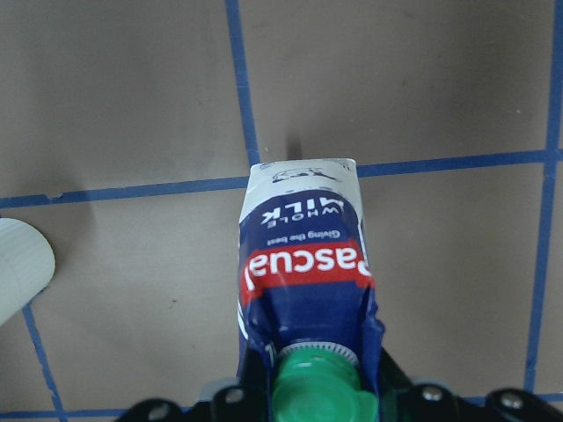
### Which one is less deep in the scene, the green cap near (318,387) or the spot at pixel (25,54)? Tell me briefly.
Looks like the green cap near (318,387).

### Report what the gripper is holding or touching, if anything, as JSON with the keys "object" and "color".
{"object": "bottle", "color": ["blue", "white", "red", "green"]}

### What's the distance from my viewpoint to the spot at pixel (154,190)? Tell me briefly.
Looks like 35.2cm.

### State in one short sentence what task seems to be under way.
A gripper seems to be picking up or placing a bottle on a tiled surface.

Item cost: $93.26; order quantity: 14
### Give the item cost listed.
$93.26

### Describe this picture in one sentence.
Seen from above, a blue, white and red milk bottle with a green cap is at a dark gripper over a grey surface marked with blue lines, with part of a white object at the left edge.

